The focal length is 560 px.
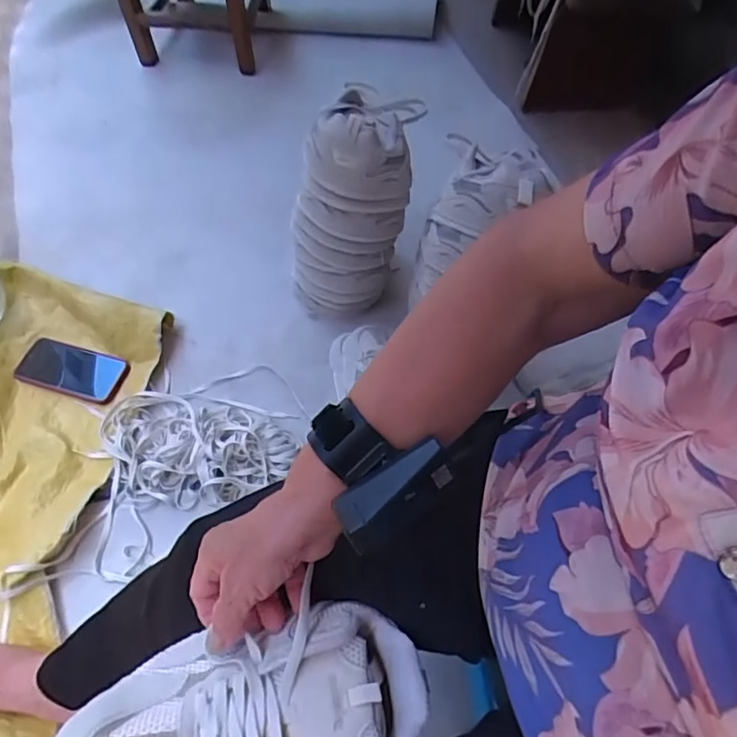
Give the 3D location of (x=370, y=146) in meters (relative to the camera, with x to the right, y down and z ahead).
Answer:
(0.002, -0.266, 0.669)

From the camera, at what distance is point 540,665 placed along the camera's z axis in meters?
0.32

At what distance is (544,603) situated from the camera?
311 millimetres

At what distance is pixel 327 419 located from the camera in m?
0.34

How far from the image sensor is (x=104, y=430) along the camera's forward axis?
836mm

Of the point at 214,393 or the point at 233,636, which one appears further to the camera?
the point at 214,393

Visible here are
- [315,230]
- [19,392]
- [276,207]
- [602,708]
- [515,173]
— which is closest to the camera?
[602,708]

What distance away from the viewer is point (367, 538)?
0.967 ft

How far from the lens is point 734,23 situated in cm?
119.1

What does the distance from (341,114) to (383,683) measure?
60.8 centimetres

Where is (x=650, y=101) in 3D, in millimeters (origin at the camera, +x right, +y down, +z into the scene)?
(663, -628, 1312)

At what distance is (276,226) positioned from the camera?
3.650 feet

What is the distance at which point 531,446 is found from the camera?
395 millimetres

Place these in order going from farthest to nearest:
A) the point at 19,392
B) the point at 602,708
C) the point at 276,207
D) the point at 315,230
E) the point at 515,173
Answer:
the point at 276,207, the point at 19,392, the point at 315,230, the point at 515,173, the point at 602,708

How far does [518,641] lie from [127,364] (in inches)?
30.98

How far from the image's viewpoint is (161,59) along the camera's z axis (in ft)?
4.66

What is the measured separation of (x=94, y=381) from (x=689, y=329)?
2.998 feet

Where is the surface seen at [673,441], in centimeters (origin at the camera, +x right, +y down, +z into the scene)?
(12.3, 3.0, 22.4)

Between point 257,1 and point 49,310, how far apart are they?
121.6 centimetres

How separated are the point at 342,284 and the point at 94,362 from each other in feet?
1.41

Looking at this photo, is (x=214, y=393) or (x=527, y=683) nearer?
(x=527, y=683)

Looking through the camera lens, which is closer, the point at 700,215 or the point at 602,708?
the point at 700,215

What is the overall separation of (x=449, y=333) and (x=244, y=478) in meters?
0.54
